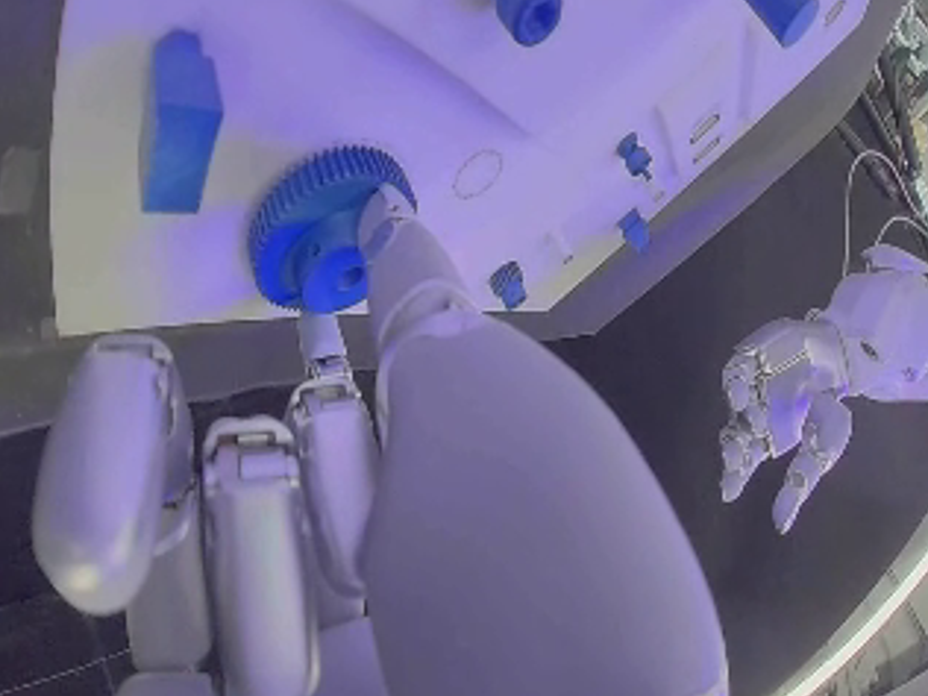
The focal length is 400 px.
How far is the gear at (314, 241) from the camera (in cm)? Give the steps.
Real size ≈ 5.5 cm
Endpoints: (282, 308), (362, 147)
Size in the image = sqrt((362 - 282)^2 + (308 - 147)^2) = 180 px
Distance = focal length * real size / size in the image = 400 * 5.5 / 180 = 12.2 cm
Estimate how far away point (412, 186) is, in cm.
14.4
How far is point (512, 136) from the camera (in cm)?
14.6
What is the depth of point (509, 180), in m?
0.172
